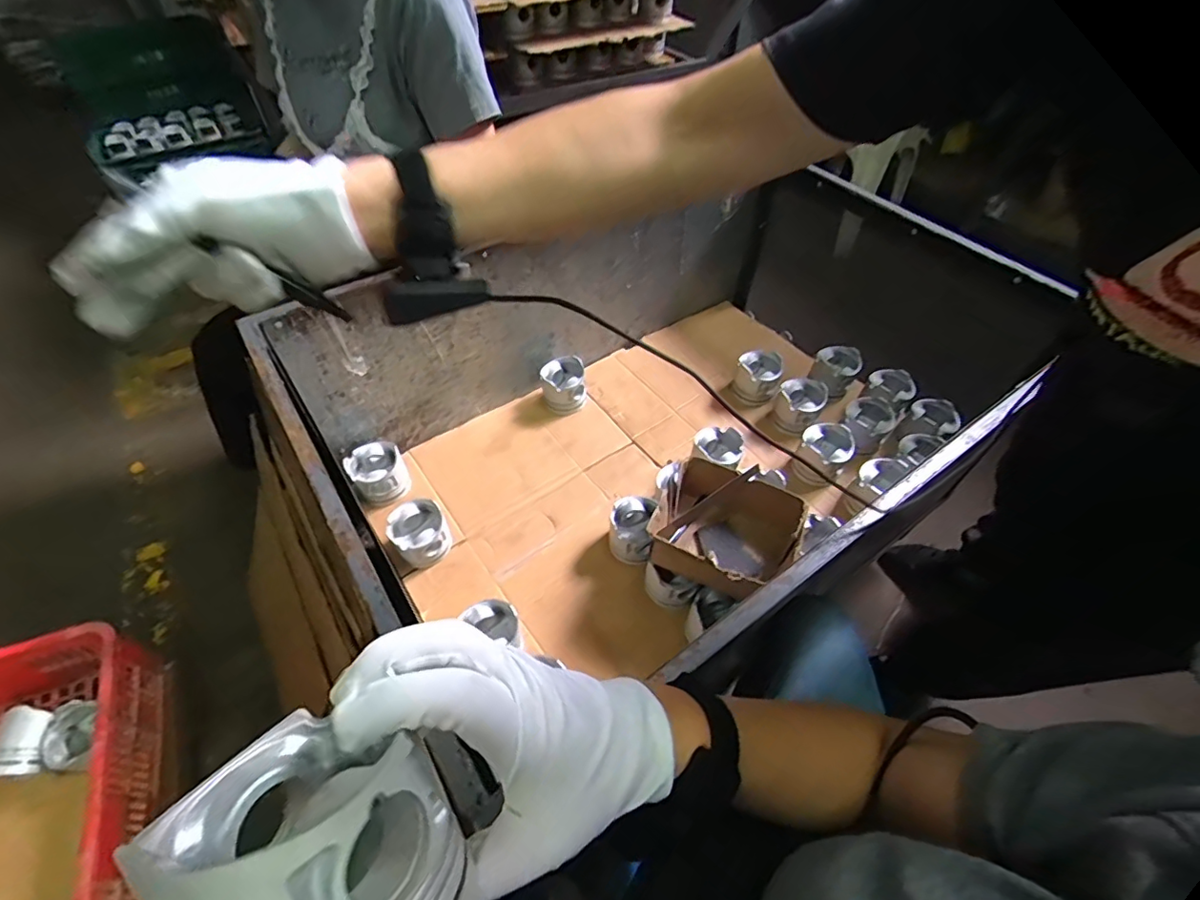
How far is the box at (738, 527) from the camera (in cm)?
85.2
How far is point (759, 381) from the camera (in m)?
1.142
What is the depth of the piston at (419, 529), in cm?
93.8
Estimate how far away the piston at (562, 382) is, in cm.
115.8
